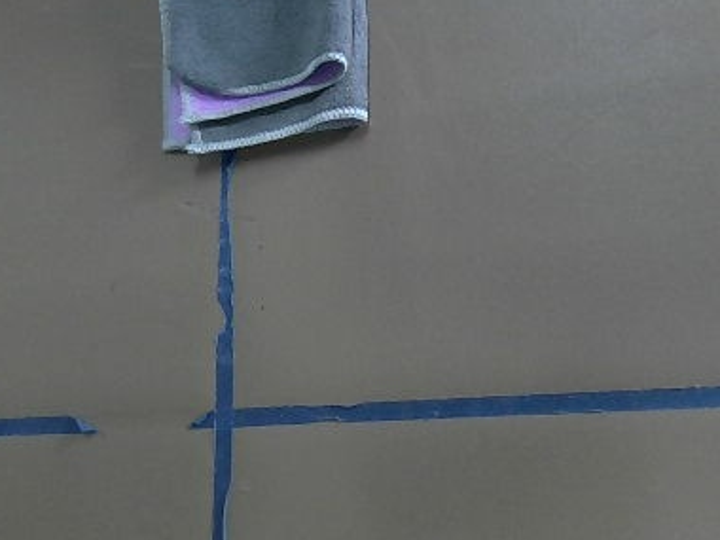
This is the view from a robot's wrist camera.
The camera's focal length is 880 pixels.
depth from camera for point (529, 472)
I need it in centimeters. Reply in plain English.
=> Point (529, 472) sits 41.3 cm from the camera.
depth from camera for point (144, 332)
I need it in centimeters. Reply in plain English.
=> Point (144, 332) sits 48.9 cm from the camera.
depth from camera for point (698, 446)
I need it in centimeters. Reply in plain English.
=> Point (698, 446) sits 39.2 cm from the camera.
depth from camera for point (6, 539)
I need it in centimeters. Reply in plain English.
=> Point (6, 539) sits 48.7 cm from the camera.
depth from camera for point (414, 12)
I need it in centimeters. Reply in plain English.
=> Point (414, 12) sits 48.2 cm from the camera.
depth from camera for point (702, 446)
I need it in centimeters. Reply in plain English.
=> Point (702, 446) sits 39.2 cm from the camera.
